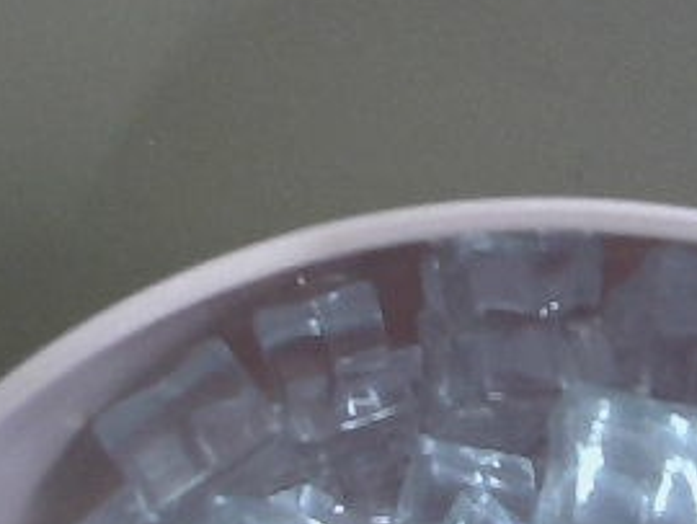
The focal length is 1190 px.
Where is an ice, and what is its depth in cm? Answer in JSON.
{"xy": [192, 422], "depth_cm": 18.5}
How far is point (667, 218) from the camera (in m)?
0.125
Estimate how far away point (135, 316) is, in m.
0.131
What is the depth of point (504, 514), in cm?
17.8
